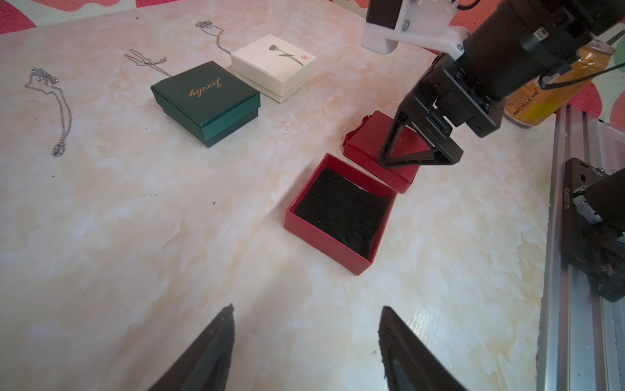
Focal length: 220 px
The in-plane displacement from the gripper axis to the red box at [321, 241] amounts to 11 millimeters to the right and 37 millimeters down.
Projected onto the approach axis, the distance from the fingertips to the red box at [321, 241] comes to 91 millimeters.
